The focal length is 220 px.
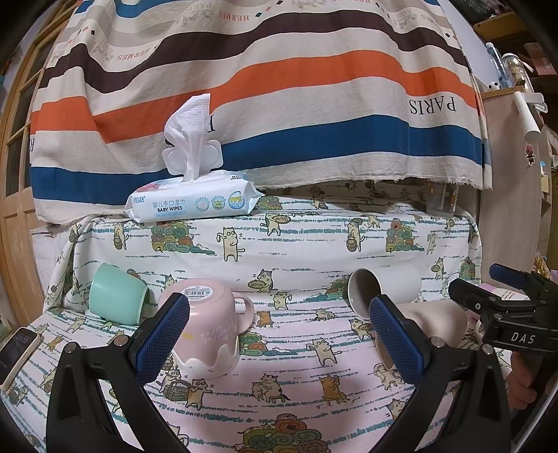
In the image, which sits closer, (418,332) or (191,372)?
(418,332)

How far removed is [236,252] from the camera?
317 millimetres

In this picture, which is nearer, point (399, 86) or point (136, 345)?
point (136, 345)

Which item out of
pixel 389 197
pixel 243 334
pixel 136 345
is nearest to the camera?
pixel 136 345

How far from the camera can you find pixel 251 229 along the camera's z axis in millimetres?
319

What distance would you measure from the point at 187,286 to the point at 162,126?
0.959 feet

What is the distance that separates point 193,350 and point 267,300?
189 millimetres

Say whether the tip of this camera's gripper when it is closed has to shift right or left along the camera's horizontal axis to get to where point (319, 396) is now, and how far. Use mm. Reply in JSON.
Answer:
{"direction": "right", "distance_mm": 42}

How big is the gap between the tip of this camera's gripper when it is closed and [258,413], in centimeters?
13.6

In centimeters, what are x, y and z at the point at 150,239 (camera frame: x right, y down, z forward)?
(-20.9, 1.1, 30.5)

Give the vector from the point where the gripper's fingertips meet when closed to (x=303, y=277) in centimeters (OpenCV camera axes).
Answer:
(4.1, 3.7, 20.7)

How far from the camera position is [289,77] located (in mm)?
312

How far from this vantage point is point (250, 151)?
371 millimetres

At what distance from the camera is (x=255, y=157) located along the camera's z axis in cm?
37.7

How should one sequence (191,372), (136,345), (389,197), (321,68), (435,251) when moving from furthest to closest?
1. (389,197)
2. (435,251)
3. (321,68)
4. (191,372)
5. (136,345)

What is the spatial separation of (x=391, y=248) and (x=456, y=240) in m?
0.225

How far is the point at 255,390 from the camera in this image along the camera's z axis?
0.176 meters

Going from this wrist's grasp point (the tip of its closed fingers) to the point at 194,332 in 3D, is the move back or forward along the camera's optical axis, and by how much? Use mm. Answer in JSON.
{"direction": "forward", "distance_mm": 43}

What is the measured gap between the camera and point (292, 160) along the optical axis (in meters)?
0.377

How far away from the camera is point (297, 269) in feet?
1.086

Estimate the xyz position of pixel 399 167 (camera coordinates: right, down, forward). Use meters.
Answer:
(0.207, -0.112, 0.314)

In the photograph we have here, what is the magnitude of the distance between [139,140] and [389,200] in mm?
561

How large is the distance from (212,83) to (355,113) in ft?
0.909

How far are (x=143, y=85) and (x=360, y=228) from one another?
1.504ft

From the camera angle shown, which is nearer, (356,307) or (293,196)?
(356,307)

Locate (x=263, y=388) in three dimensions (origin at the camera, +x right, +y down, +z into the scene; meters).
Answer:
(-0.015, 0.162, 0.180)

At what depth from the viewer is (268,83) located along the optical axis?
1.046 feet
